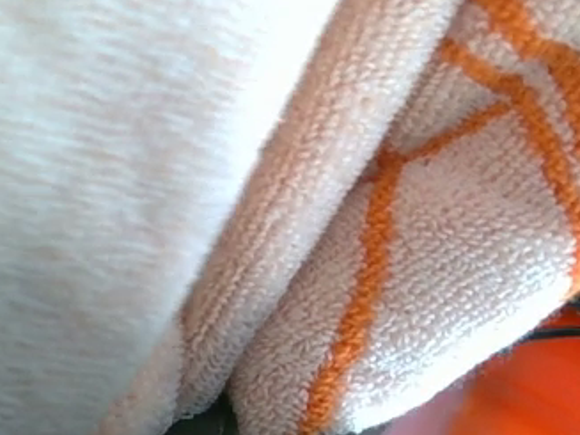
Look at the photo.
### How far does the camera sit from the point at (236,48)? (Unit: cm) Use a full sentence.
The point at (236,48) sits 9 cm from the camera.

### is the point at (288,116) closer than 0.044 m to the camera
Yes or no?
no

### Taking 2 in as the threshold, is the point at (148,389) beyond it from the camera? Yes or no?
yes

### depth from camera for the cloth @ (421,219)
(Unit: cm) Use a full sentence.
The camera is separated from the cloth @ (421,219) by 11 cm.

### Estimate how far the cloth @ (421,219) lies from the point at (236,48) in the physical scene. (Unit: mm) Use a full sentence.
Measured in 3D, the distance from the point at (236,48) to the cloth @ (421,219) is 38 mm.

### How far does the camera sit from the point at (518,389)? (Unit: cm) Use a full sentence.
The distance between the lens and the point at (518,389) is 74 cm.

